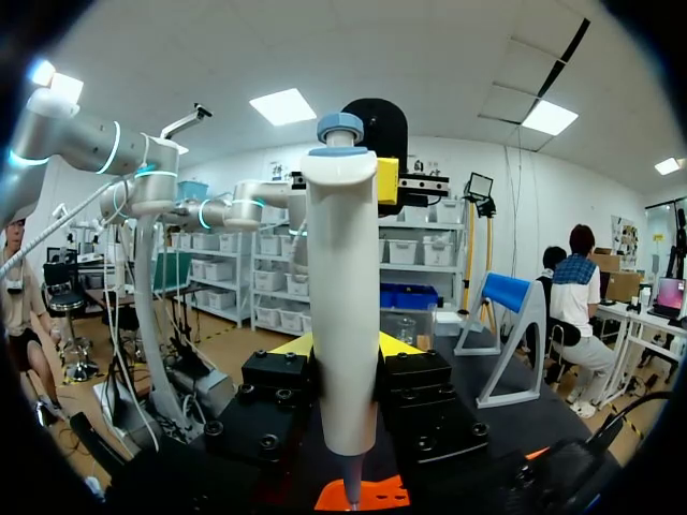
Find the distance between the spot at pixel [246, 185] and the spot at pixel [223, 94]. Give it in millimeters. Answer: 2008
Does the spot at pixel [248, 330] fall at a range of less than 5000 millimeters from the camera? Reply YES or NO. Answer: YES.
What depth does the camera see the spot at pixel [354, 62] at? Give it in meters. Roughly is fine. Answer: 1.44
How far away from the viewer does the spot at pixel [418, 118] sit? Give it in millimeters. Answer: 2239
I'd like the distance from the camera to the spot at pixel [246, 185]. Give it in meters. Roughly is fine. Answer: 0.75
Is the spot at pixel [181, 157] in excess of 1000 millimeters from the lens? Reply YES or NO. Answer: YES.
